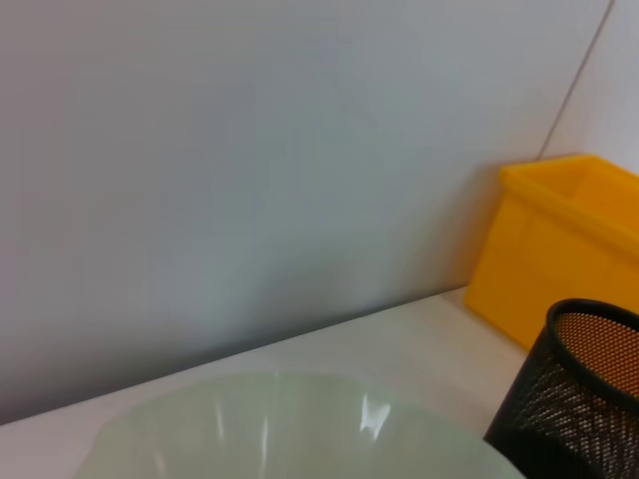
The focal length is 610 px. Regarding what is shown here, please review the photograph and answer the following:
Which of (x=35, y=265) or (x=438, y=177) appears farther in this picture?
(x=438, y=177)

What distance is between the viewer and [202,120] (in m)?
0.291

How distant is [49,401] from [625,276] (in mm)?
349

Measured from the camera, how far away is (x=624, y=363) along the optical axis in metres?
0.330

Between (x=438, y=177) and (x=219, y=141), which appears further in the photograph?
(x=438, y=177)

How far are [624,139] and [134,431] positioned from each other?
490 millimetres

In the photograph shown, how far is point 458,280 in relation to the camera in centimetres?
51.8

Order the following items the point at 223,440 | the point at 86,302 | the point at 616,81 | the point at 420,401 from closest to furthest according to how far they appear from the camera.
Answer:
the point at 223,440, the point at 86,302, the point at 420,401, the point at 616,81

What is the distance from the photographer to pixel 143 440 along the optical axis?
0.251m

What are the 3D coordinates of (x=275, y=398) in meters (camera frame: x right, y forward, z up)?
(-0.018, 0.288, -0.074)

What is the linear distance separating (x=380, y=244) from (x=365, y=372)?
0.091 m

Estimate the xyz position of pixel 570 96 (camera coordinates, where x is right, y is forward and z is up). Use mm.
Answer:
(190, 452, 108)

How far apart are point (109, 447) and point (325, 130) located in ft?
0.634

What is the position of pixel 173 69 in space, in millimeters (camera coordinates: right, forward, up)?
(-61, 269, 76)

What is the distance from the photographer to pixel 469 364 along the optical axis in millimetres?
426

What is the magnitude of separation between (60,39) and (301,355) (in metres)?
0.235

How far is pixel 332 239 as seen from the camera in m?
0.396

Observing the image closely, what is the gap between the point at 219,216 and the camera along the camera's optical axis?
332 millimetres

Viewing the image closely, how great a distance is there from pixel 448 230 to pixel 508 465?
0.225m

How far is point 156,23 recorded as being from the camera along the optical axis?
254 millimetres

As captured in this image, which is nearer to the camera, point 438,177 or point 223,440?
point 223,440

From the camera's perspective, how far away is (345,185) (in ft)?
1.221

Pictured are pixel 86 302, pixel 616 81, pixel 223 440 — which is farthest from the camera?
pixel 616 81
